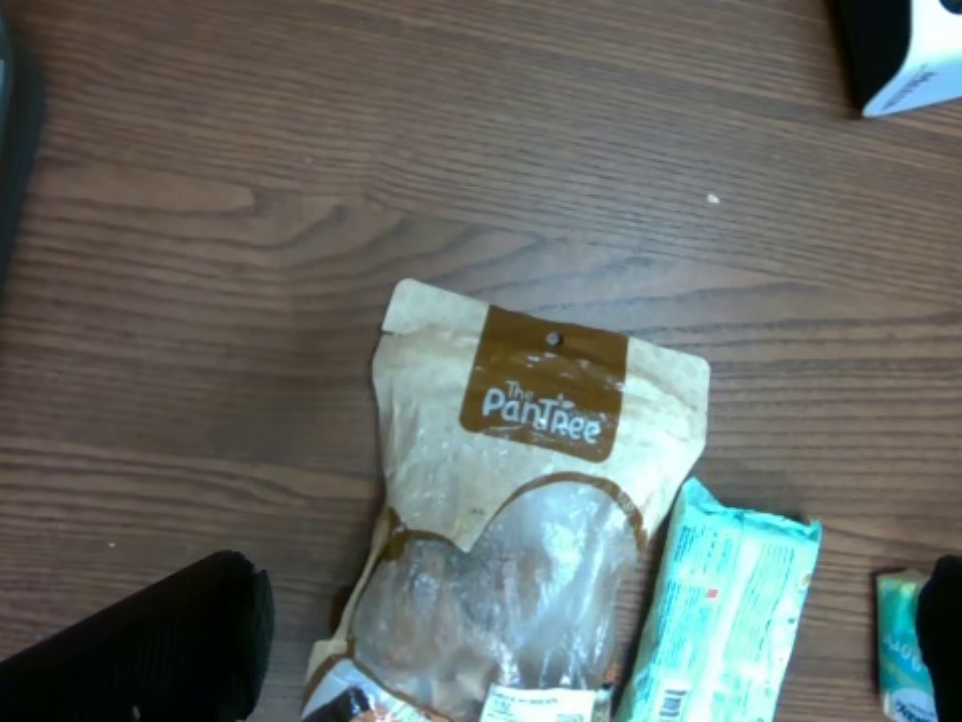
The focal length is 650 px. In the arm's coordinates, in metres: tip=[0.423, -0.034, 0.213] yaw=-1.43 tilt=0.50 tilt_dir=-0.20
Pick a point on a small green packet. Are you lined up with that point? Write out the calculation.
Small green packet: at (906, 694)
Where the gripper would land: (490, 446)
Offset right in the image ≈ 0.210 m
Offset up in the image ≈ -0.128 m
Image right, in the arm's axes = (cos(yaw), sin(yaw)) = (cos(-1.43), sin(-1.43)) = (0.140, -0.990)
Image up, in the arm's axes = (-sin(yaw), cos(yaw)) = (0.990, 0.140)
Move = offset right × image right + offset up × image up = 0.210 × (0.140, -0.990) + (-0.128) × (0.990, 0.140) = (-0.097, -0.226) m
Target = tip + move = (0.423, -0.034) + (-0.097, -0.226) = (0.326, -0.260) m
Distance to move = √((-0.097)² + (-0.226)²) = 0.246 m
Lined up (within 0.02 m)? 0.246 ≥ 0.02, so no
